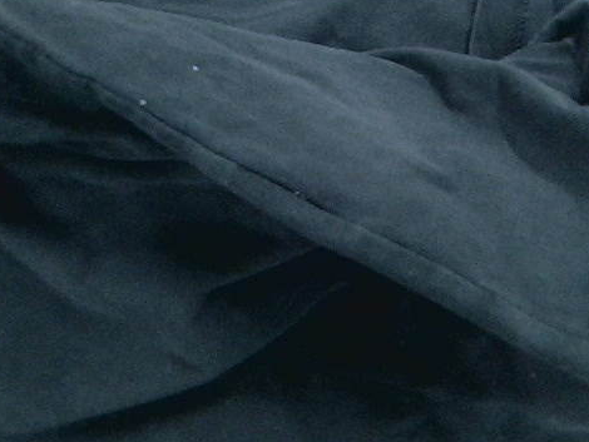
**Determine whether the point at (242,431) is located at a distance greater than 400 millimeters from the camera.**
No

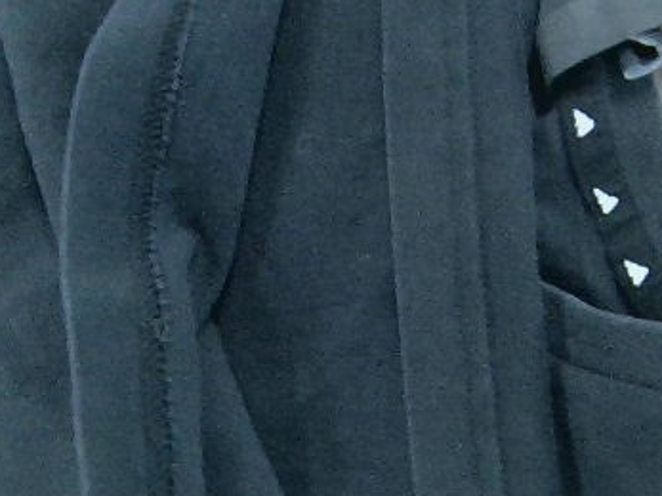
**Determine whether the point at (69,8) is located at a distance greater than 100 millimeters from the camera.**
Yes

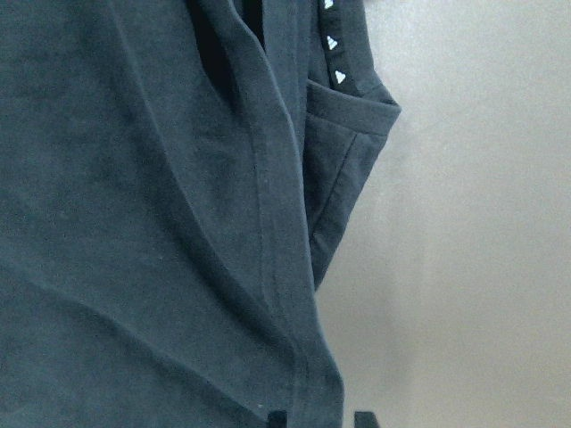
**Determine whether the point at (276,322) is located at a distance greater than 80 millimeters from the camera.**
Yes

